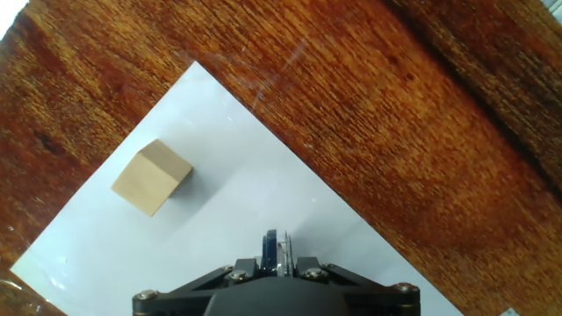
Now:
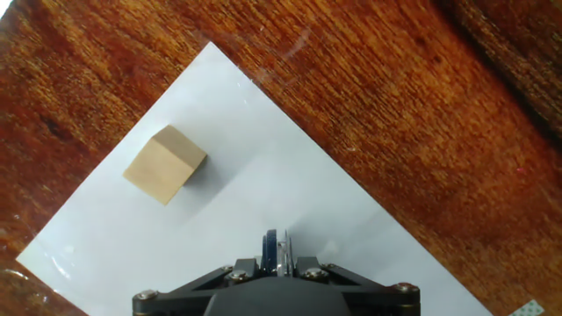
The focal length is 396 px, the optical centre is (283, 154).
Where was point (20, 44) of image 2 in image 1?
[16, 64]
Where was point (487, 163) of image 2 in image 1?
[461, 175]
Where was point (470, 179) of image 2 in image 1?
[445, 190]
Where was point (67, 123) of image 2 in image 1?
[59, 138]
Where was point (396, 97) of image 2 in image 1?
[372, 113]
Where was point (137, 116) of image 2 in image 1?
[126, 131]
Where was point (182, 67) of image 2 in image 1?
[168, 84]
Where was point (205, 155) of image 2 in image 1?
[191, 168]
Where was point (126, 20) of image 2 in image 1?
[116, 41]
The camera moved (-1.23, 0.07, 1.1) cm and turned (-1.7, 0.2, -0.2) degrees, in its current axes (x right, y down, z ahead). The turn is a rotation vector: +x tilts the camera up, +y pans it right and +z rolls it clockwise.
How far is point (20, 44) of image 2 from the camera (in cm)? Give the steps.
In image 1: (16, 64)
Lens distortion: small
Corrected for the turn = (16, 64) rotated by (1.7, -0.2, 0.2) degrees = (12, 50)
Disparity in x = 12 - 20 = -8 px, too small to triangulate
Depth by eye ~ 23.5 cm
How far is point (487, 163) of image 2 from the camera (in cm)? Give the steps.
In image 1: (461, 175)
Lens distortion: small
Corrected for the turn = (461, 175) rotated by (1.7, -0.2, 0.2) degrees = (459, 164)
Disparity in x = 459 - 487 = -28 px
Pixels from centre = 459 - 283 = 176 px
Depth = (focal length * move right - pixels from centre * move ahead) / disparity = (396 * (-1.23) - 176 * 1.1) / (-28) = (-487.08 - 193.6) / (-28) = -680.68 / (-28) = 24.3 cm
